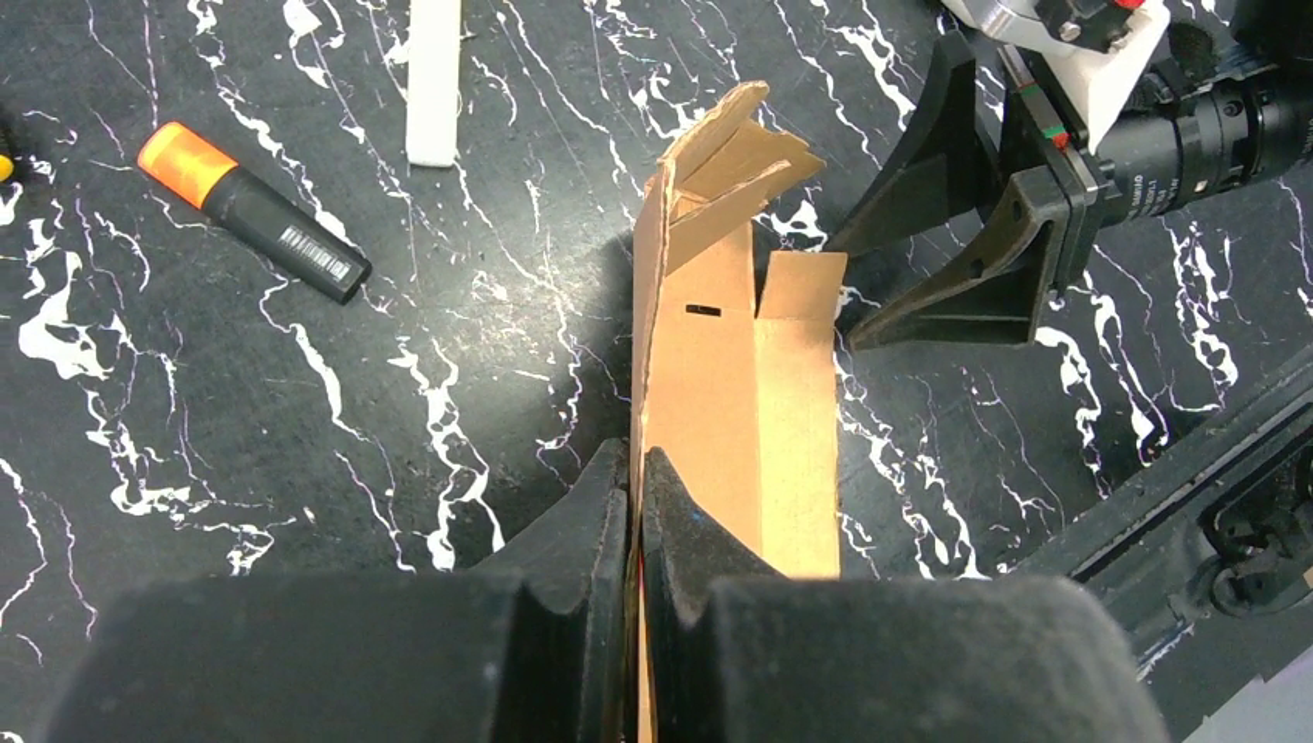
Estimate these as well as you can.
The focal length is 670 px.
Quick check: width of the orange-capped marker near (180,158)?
approx. 3 cm

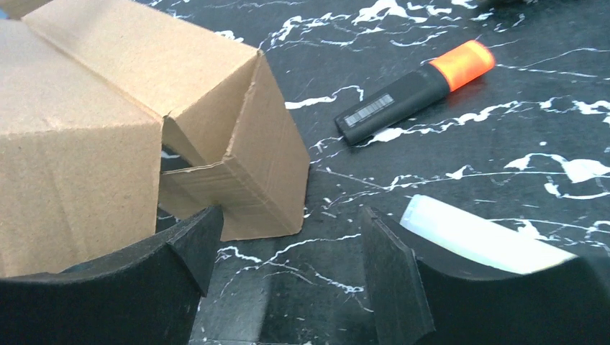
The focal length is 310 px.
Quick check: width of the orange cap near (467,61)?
approx. 3 cm

